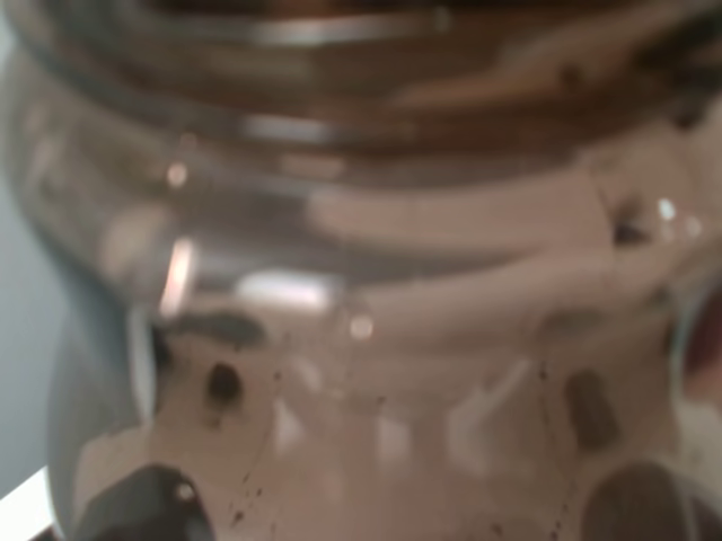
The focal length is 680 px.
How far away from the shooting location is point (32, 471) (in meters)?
0.228
